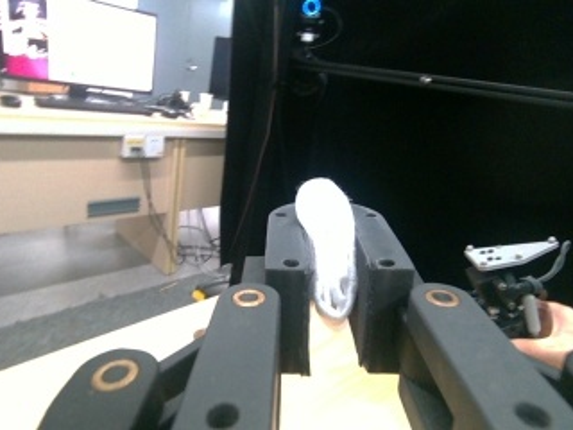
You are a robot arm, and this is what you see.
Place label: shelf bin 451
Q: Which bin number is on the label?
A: Bin 451
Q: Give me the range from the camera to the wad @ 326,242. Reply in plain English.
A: In camera coordinates, the wad @ 326,242 has a depth of 0.3 ft.
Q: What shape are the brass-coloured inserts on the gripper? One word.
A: Round
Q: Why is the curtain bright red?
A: The curtain is black, not red.
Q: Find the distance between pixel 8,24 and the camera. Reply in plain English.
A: Relative to the camera, pixel 8,24 sits at a depth of 4.5 ft.
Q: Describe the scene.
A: A black gripper holds a soft white item over a pale tabletop, with a black curtain behind it. On the left is a desk with a monitor that is switched on, and cables hang beneath it. On the right, part of a hand is visible beside a metal and black device.
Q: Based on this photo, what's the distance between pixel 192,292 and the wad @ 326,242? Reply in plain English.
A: Going straight from pixel 192,292 to the wad @ 326,242 covers 5.6 ft.
